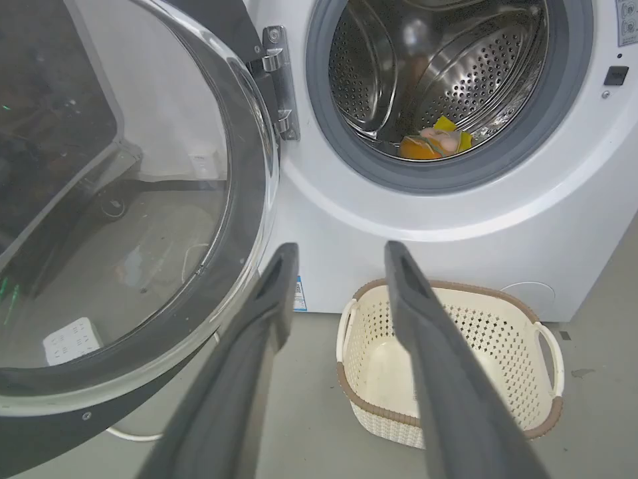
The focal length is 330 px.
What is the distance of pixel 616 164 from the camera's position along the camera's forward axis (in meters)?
0.389

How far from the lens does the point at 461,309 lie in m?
0.571

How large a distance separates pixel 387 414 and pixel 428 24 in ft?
2.434

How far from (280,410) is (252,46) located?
22.07 inches

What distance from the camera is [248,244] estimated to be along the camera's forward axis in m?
0.331

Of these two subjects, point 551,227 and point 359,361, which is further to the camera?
point 359,361

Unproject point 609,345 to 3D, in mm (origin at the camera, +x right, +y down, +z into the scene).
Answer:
(570, 210, 580)

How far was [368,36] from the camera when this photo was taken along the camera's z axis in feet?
2.258

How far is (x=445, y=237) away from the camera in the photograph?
0.519 m

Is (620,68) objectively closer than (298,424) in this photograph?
Yes

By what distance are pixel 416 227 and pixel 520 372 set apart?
0.288 meters

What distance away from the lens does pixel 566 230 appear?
1.529ft

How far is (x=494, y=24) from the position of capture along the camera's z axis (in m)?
0.611

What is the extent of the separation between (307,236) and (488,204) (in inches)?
11.73

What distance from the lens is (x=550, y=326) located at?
2.067 ft

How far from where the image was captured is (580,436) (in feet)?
1.565

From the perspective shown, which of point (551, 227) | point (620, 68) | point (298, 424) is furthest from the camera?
point (298, 424)

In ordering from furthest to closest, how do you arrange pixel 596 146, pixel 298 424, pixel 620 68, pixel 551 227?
pixel 298 424
pixel 551 227
pixel 596 146
pixel 620 68

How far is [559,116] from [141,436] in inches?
32.21

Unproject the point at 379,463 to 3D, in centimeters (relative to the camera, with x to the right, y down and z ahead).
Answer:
(9.3, 34.7, 49.8)

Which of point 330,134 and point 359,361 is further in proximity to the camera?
point 359,361

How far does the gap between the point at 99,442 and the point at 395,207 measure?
0.648 metres

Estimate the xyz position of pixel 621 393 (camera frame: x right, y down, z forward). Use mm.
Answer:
(529, 272, 512)
